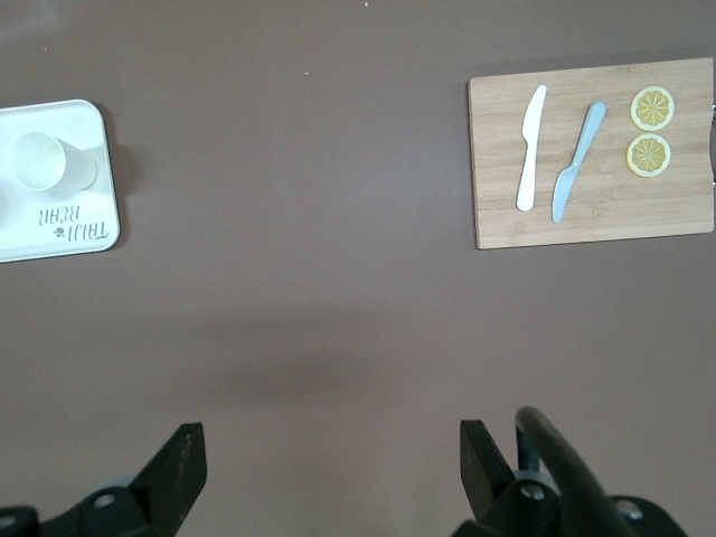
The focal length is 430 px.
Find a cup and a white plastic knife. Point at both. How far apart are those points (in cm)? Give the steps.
Cup: at (43, 162), depth: about 59.1 cm
White plastic knife: at (533, 116), depth: about 59.4 cm
Offset across the image: about 67.9 cm
Depth offset = 59.4 - 59.1 = 0.3 cm
Straight-line distance = sqrt(offset across the image^2 + depth offset^2) = sqrt(67.9^2 + 0.3^2) = 67.9 cm
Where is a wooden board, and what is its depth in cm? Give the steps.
Pixel: (615, 204)
Opposite edges: (588, 69), (600, 239)
Size in pixels = sqrt((600 - 588)^2 + (239 - 69)^2) = 170 px
Physical size: about 23.6 cm
Distance from the camera = focal length * physical size / size in pixels = 430 * 23.6 / 170 = 59.7 cm
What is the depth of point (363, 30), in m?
0.610
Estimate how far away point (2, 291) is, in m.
0.655
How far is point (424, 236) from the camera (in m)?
0.628
